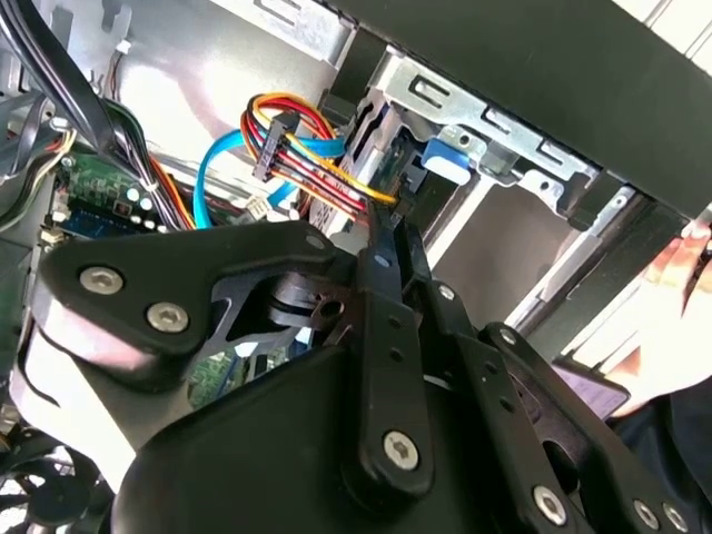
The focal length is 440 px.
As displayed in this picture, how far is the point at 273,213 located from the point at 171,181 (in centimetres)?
6.1

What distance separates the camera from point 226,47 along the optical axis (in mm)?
266

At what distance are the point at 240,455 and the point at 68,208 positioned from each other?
288 millimetres

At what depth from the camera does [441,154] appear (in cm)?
14.5

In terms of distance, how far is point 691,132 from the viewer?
134mm

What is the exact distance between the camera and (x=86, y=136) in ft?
0.604

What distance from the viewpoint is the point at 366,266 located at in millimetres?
121

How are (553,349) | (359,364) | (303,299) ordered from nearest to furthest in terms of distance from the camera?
(359,364) → (303,299) → (553,349)

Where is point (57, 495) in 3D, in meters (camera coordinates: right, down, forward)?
(-0.216, 0.168, 0.317)

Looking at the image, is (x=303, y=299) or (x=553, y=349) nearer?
(x=303, y=299)

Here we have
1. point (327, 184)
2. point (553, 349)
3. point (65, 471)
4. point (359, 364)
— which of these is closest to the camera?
point (359, 364)

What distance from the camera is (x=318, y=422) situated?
0.072 m

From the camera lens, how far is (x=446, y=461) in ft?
0.246

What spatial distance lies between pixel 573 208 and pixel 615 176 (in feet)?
0.054

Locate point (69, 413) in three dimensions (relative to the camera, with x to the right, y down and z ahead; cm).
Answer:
(-4.7, 2.5, 7.2)

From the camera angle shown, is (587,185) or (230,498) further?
(587,185)

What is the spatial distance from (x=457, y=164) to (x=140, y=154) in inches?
6.44

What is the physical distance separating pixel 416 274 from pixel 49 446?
1.162ft

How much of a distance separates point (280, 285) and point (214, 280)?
0.99 inches

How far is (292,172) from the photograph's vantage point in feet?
0.510

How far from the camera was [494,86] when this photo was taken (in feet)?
0.404

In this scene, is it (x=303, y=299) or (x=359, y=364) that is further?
(x=303, y=299)

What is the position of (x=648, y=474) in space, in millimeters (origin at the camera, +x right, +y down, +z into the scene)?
(59, 43, 88)
